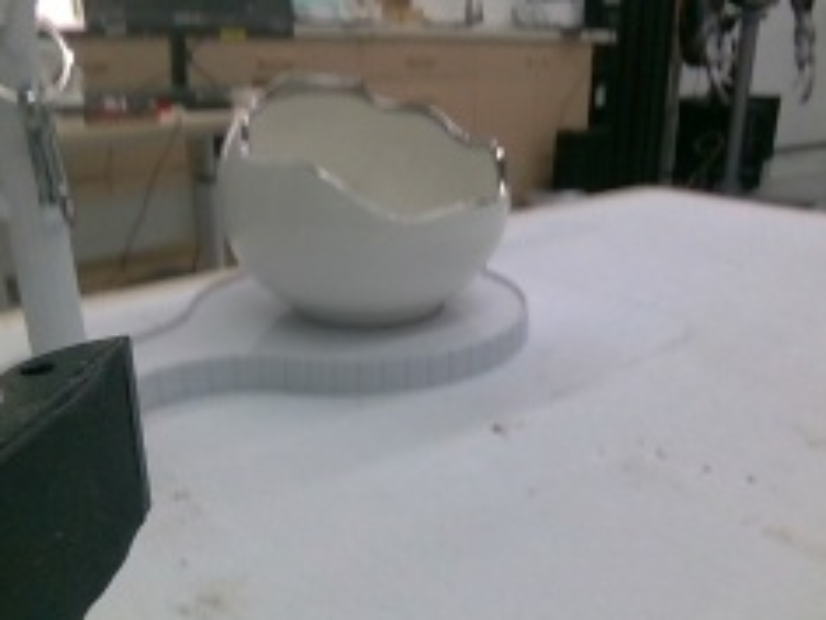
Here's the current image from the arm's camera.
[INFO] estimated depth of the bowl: 30.4 cm
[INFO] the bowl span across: 12.3 cm
